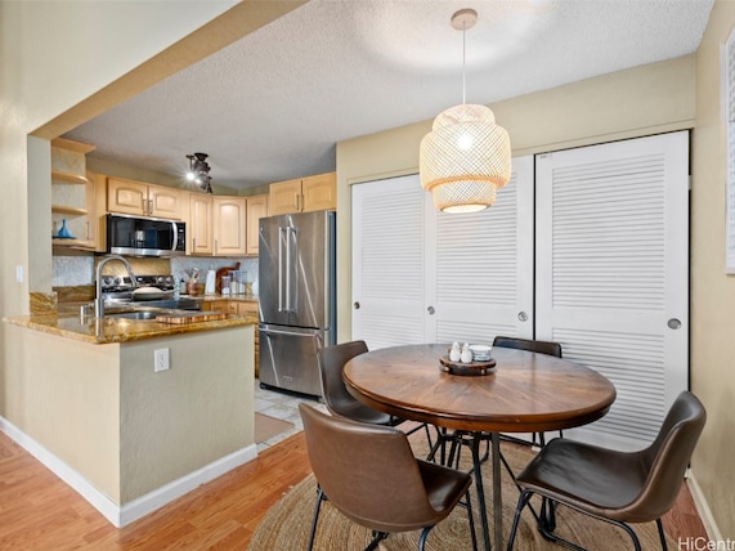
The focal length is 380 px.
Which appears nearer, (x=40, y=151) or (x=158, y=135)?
(x=40, y=151)

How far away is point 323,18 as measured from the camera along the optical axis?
1.83 m

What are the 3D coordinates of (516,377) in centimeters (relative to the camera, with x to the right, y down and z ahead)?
(62, 43, 157)

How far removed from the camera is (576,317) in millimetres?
2431

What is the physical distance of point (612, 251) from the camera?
2.32 m

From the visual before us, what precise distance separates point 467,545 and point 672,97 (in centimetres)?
261

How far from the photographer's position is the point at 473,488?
6.64 ft

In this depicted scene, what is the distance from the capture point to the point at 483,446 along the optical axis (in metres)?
2.62

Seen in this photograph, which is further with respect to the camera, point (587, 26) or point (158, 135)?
point (158, 135)

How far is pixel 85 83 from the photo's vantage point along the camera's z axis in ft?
6.61

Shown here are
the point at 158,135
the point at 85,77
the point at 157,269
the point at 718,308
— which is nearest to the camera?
the point at 718,308

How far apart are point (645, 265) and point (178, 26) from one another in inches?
106

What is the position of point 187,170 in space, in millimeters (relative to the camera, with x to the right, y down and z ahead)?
(-2139, -1245, 4511)

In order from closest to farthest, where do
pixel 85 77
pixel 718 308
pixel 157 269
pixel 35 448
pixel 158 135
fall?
1. pixel 718 308
2. pixel 85 77
3. pixel 35 448
4. pixel 158 135
5. pixel 157 269

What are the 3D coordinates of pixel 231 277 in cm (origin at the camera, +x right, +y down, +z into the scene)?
(-189, 3, 526)

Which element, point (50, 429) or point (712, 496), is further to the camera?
point (50, 429)

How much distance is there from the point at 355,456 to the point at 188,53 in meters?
1.74

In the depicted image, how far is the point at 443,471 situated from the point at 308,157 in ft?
11.2

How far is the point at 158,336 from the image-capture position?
6.20 ft

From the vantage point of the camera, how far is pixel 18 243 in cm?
257

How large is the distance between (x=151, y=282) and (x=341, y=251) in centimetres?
258

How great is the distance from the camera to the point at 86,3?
2021mm

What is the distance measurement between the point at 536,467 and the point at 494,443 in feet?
0.53
